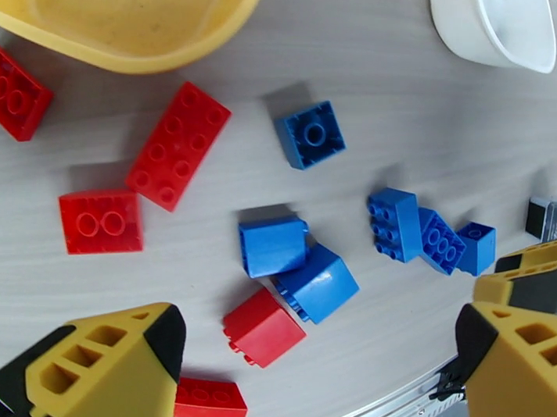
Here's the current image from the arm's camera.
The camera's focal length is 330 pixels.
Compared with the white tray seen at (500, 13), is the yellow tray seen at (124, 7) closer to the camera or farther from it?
Closer
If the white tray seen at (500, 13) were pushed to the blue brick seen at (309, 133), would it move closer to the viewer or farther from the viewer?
Closer
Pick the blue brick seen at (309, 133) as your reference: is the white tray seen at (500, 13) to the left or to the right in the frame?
Right
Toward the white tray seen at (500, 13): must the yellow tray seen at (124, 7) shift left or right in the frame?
Right
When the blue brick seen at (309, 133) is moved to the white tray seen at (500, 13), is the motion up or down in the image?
Up
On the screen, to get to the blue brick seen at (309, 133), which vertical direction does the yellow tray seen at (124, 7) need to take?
Down
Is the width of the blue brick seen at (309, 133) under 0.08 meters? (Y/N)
Y
